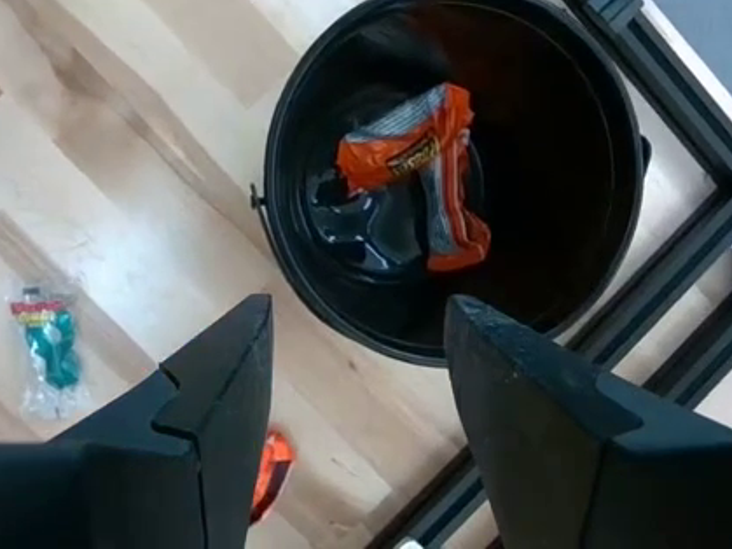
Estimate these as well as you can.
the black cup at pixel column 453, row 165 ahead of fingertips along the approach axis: 0.197 m
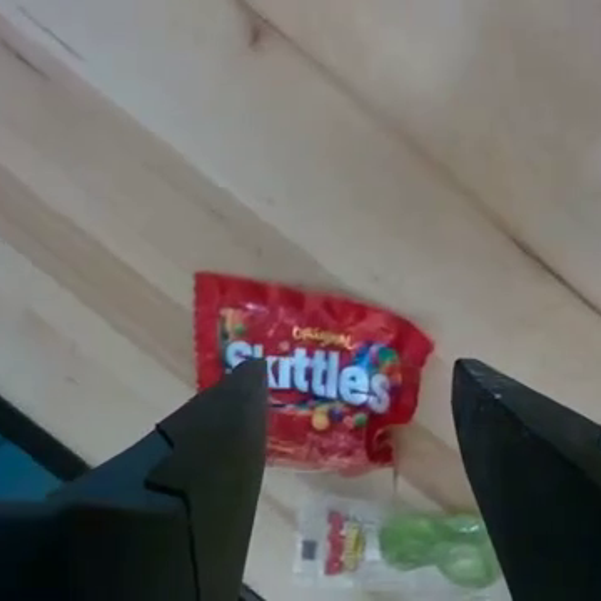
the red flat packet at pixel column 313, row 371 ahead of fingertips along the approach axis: 0.046 m
